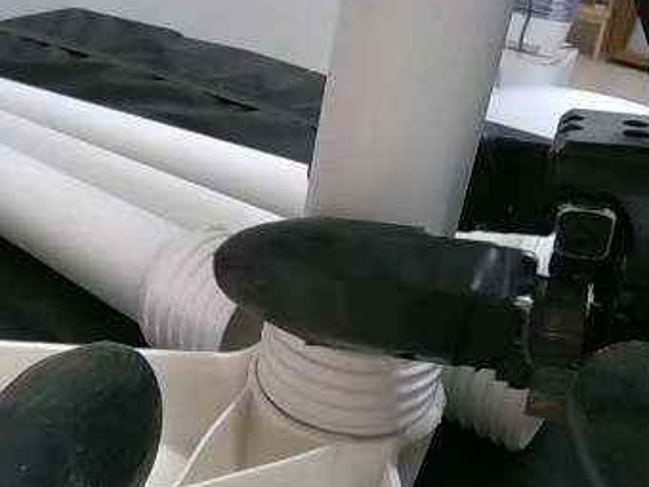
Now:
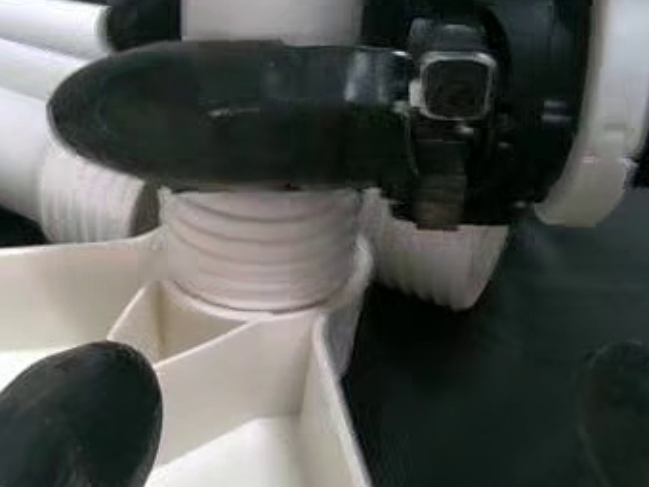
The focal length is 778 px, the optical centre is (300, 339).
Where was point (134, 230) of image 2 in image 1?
[229, 343]
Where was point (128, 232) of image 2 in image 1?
[222, 344]
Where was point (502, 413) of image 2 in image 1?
out of view
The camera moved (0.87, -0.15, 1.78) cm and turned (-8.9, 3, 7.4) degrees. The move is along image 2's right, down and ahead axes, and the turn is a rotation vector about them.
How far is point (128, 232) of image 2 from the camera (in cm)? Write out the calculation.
Same point in image 1: (222, 344)
Lens distortion: small
With the camera's turn undone = (222, 344) rotated by (8.9, -3, -7.4) degrees = (173, 235)
Parallax in x = 173 − 128 = 45 px
Pixels from centre = 173 − 300 = -127 px
Depth = (focal length × move right − pixels from centre × move ahead) / parallax = (778 × 0.87 − (-127) × 1.78) / 45 = (676.86 − (-226.06)) / 45 = 902.92 / 45 = 20.1 cm
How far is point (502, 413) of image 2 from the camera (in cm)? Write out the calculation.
Same point in image 1: out of view, so can't triangulate
Depth ≈ 19.6 cm
